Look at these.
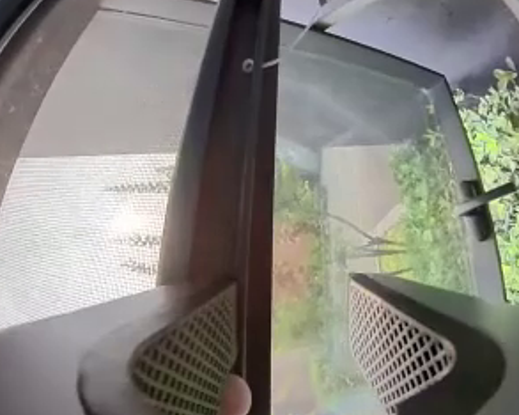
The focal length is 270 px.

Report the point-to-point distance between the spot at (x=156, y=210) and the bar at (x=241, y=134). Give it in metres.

0.229 meters

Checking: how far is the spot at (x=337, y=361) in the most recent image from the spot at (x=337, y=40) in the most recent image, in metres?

0.529 meters

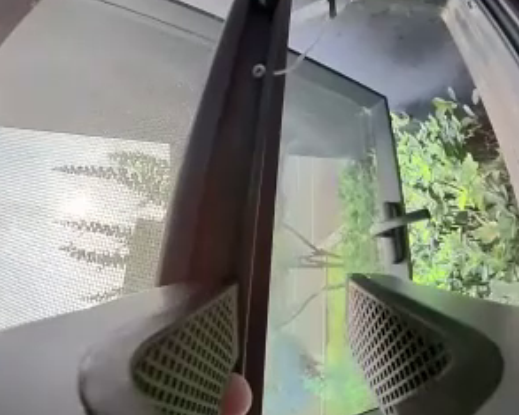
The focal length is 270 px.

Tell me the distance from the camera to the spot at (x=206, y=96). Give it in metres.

0.125 meters

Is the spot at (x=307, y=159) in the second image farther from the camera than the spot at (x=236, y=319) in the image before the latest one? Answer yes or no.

Yes

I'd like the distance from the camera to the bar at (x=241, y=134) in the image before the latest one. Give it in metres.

0.132 meters

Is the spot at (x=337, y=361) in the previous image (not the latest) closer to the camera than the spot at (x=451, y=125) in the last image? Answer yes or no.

Yes

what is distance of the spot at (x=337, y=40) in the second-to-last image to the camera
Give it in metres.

0.425 meters

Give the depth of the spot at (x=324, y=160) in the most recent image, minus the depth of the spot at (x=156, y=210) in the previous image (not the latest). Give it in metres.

0.174 meters

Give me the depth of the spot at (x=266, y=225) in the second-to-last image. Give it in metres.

0.126 meters

